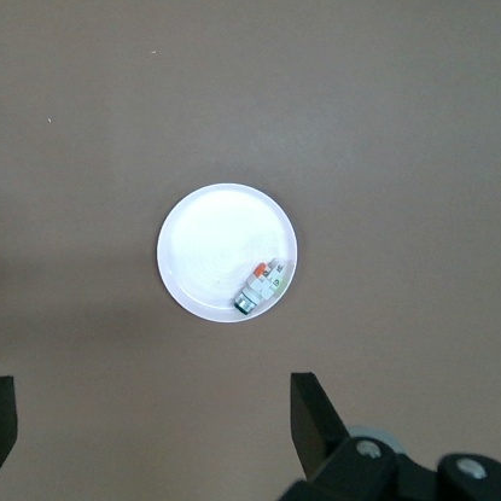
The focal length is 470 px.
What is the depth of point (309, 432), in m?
0.12
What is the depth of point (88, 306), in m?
0.64
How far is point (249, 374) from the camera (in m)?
0.64
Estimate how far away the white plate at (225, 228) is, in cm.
62.2
